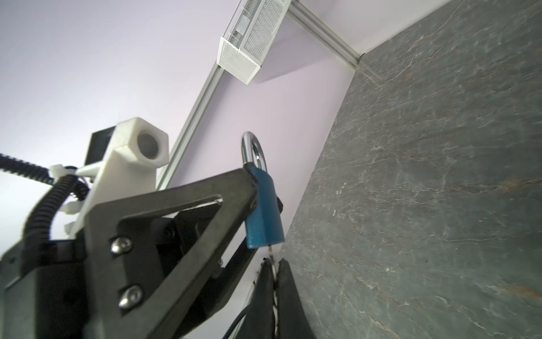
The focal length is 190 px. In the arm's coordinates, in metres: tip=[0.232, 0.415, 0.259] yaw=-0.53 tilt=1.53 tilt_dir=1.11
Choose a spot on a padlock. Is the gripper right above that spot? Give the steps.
Padlock: at (262, 223)
Spot straight below the gripper: (272, 271)
Offset right in the image ≈ 0.020 m, ignoring height (the point only appears left of the landing spot because of the viewpoint)
Offset up in the image ≈ 0.006 m
Image right, in the arm's axes = (cos(yaw), sin(yaw)) = (cos(-0.53), sin(-0.53)) = (0.863, -0.506)
Image up, in the arm's axes = (-sin(yaw), cos(yaw)) = (0.506, 0.863)
Move = offset right * image right + offset up * image up = 0.020 * (0.863, -0.506) + 0.006 * (0.506, 0.863) = (0.020, -0.005) m
New position = tip + move = (0.232, 0.415) + (0.020, -0.005) = (0.252, 0.410) m
Distance to move = sqrt(0.020^2 + (-0.005)^2) = 0.021 m
Lined up (within 0.02 m)? 0.021 >= 0.02, so no
